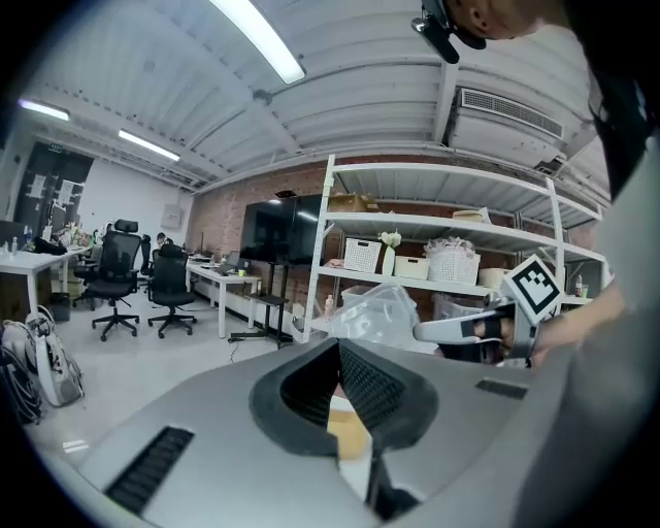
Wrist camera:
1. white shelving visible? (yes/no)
yes
